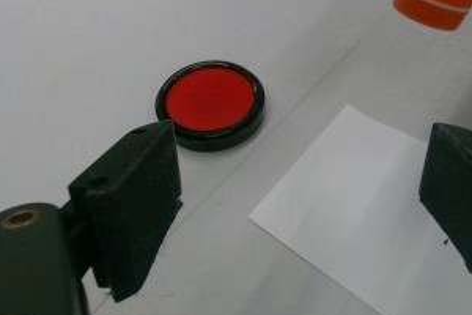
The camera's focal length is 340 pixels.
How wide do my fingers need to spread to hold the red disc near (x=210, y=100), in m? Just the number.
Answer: 0.055
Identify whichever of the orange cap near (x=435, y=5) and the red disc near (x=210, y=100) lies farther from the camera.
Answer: red disc
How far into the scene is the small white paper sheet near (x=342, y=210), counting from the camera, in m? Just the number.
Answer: 0.186
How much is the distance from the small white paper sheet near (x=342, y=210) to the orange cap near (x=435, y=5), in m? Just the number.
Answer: 0.106
